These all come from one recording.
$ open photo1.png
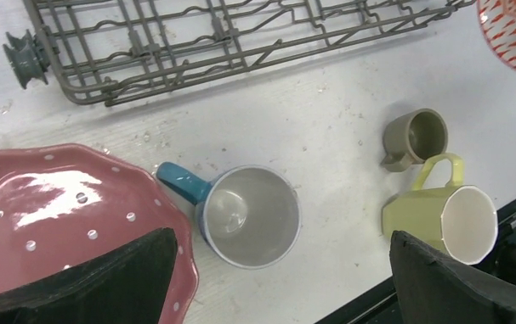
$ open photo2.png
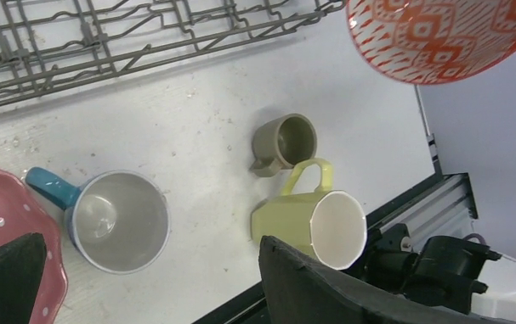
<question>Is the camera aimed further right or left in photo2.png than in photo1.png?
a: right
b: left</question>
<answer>a</answer>
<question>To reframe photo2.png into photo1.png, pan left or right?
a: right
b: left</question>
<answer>b</answer>
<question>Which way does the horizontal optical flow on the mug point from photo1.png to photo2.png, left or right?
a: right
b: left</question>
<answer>b</answer>
